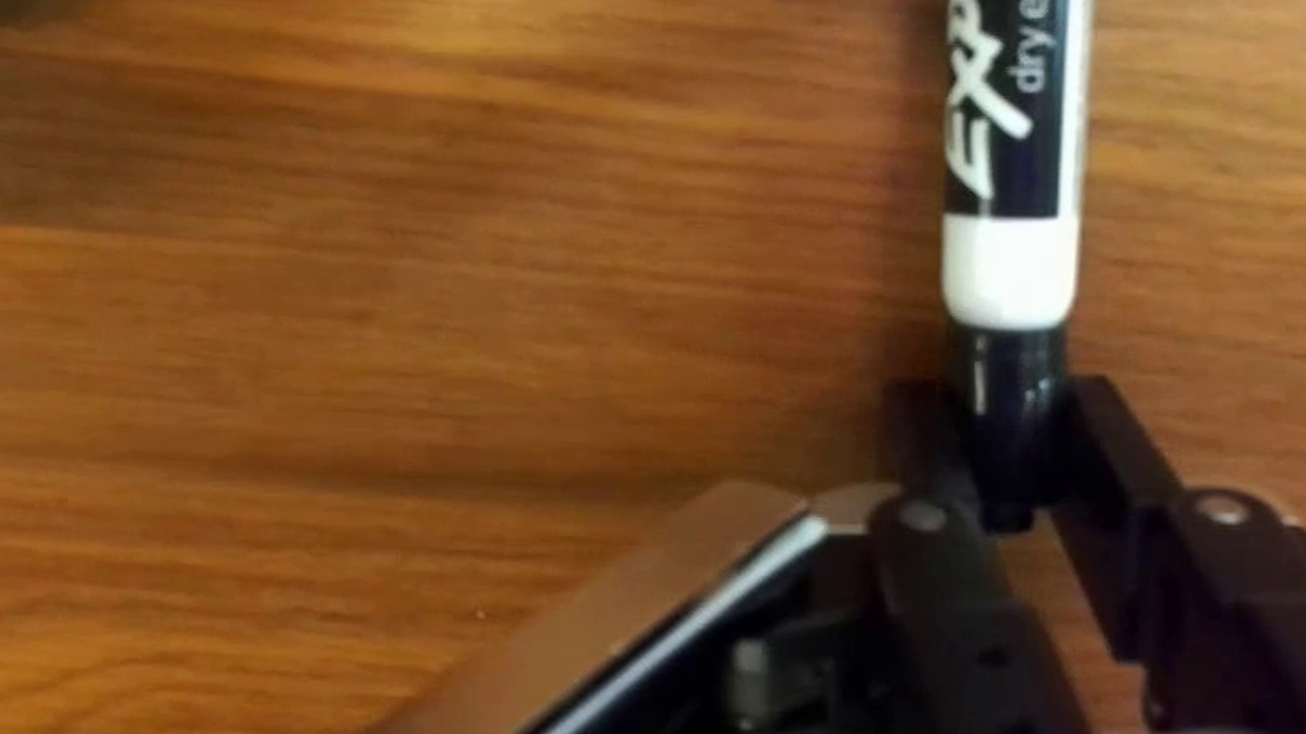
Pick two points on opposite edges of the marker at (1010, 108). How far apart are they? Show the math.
True span: about 1.7 cm
Edges: (946, 106), (1085, 112)
Apparent span = sqrt((1085 - 946)^2 + (112 - 106)^2) = 139 px
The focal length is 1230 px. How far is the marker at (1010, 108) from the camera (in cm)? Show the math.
Depth = focal length * true span / apparent span = 1230 * 1.7 / 139 = 15.0 cm
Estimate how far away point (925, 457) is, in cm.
15.3
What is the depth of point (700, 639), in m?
0.108
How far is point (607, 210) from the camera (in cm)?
17.6
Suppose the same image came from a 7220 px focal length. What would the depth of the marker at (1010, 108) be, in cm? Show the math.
Depth = focal length * true span / apparent span = 7220 * 1.7 / 139 = 88.3 cm
